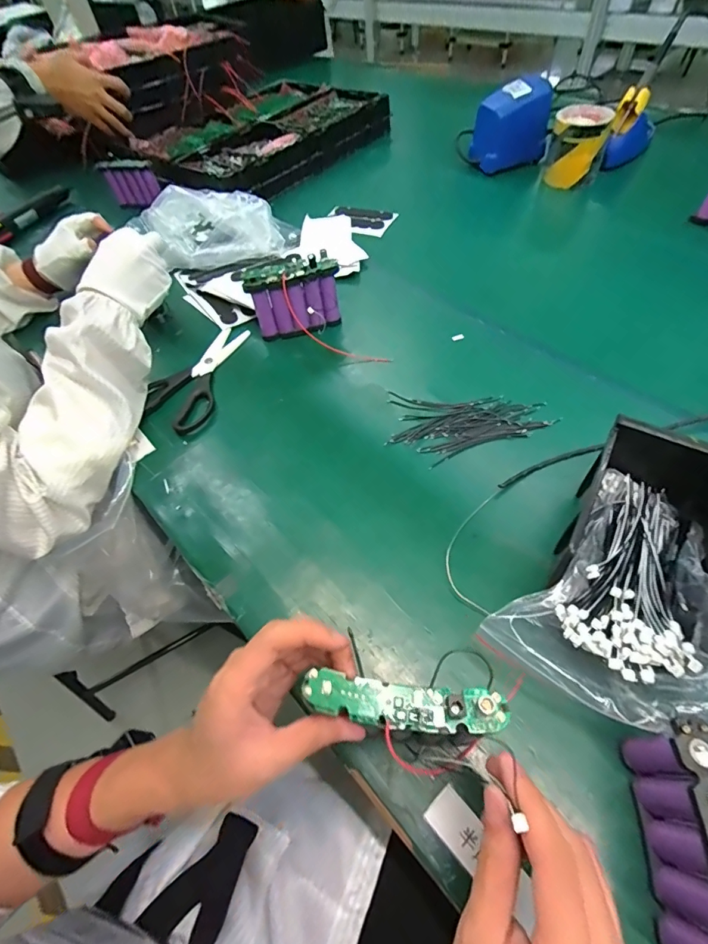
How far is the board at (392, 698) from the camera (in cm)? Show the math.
Endpoints: (300, 690), (509, 717)
Real span ~ 12.0 cm
Apparent span = sqrt((509 - 300)**2 + (717 - 690)**2) = 211 px
Focal length ~ 420 px
Depth = focal length * real span / apparent span = 420 * 12.0 / 211 = 23.9 cm
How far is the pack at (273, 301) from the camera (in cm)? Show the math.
Endpoints: (242, 287), (338, 266)
Real span ~ 12.4 cm
Apparent span = sqrt((338 - 242)**2 + (287 - 266)**2) = 98 px
Depth = focal length * real span / apparent span = 420 * 12.4 / 98 = 53.1 cm
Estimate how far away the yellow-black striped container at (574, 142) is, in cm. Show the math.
Endpoints: (589, 104), (562, 190)
Real span ~ 15.4 cm
Apparent span = sqrt((589 - 562)**2 + (190 - 104)**2) = 90 px
Depth = focal length * real span / apparent span = 420 * 15.4 / 90 = 71.9 cm
